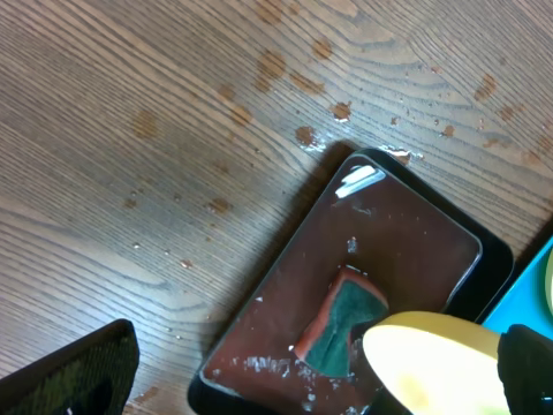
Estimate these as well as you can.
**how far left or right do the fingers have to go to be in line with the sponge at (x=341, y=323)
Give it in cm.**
right: 2.0

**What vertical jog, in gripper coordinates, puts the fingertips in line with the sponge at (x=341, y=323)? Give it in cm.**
down: 16.5

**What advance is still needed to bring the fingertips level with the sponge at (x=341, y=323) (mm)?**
183

